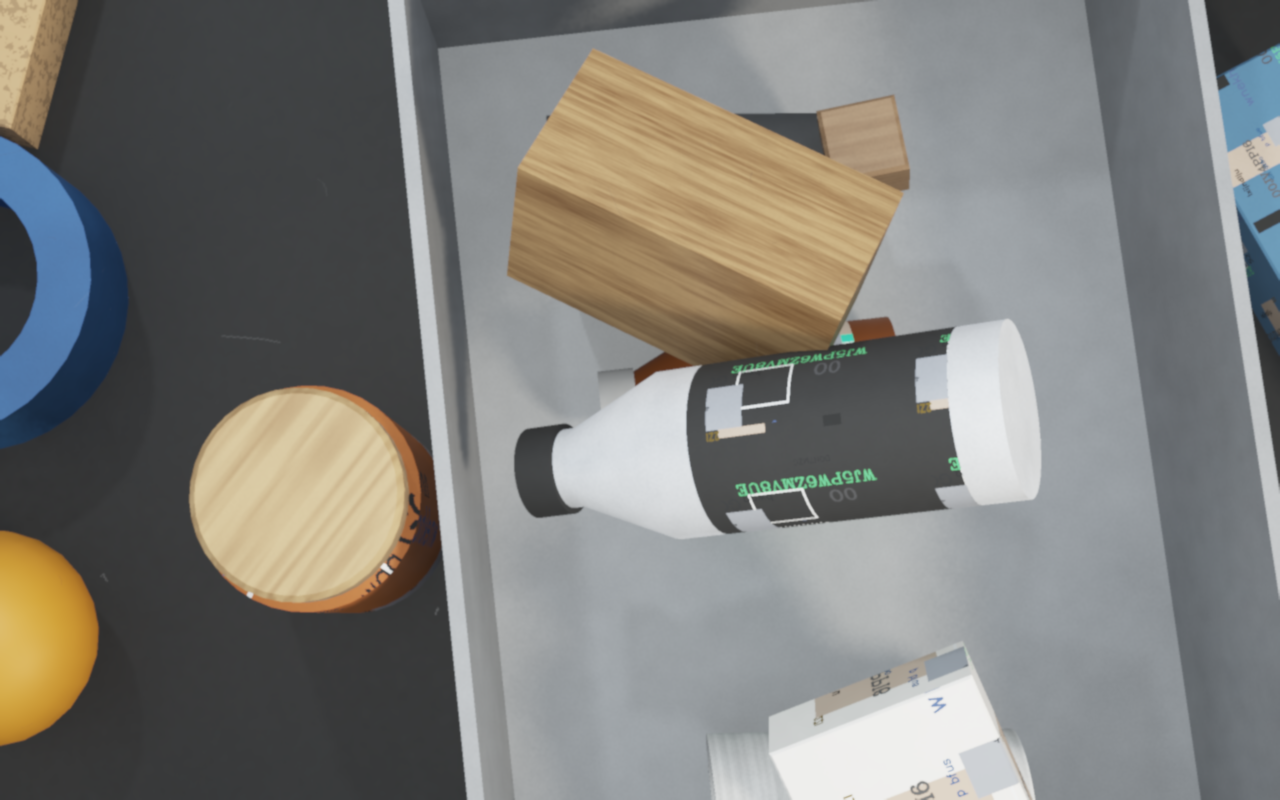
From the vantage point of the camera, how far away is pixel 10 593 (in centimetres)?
62.5

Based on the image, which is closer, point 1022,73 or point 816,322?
point 816,322

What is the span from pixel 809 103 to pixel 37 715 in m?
0.359

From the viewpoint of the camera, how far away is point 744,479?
0.557m

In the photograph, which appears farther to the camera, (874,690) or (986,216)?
(986,216)

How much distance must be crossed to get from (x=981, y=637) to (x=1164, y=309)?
0.450ft

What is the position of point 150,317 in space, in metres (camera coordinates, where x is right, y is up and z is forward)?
(-0.186, 0.031, 0.701)

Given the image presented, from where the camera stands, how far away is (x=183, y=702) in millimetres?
684

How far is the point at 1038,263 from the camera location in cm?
70.0

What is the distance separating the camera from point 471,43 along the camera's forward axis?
70.9cm

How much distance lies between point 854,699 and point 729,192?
0.170 metres

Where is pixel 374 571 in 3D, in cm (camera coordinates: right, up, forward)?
(-8.3, -5.4, 57.5)

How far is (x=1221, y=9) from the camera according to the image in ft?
2.343

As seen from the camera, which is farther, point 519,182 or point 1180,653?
point 1180,653

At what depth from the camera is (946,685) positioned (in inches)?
22.73

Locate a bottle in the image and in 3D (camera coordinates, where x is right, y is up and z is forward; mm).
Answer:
(801, 438), at (48, -11, 548)

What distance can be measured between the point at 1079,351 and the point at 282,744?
1.090 feet

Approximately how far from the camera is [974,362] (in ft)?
1.745
